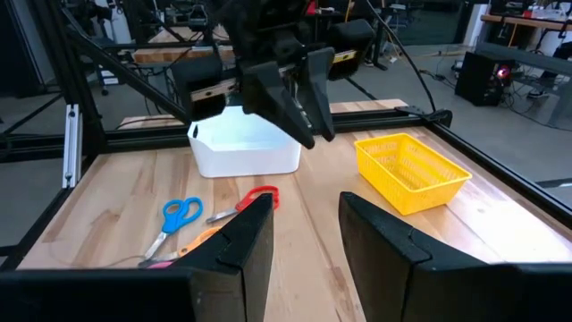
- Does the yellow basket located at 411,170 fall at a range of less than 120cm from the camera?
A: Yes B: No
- A
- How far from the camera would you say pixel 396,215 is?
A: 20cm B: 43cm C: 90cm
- B
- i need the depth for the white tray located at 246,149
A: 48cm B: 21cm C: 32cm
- A
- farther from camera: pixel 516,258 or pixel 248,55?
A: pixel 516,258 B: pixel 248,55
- A
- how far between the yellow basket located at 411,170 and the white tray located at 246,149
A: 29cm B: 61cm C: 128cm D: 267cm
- A
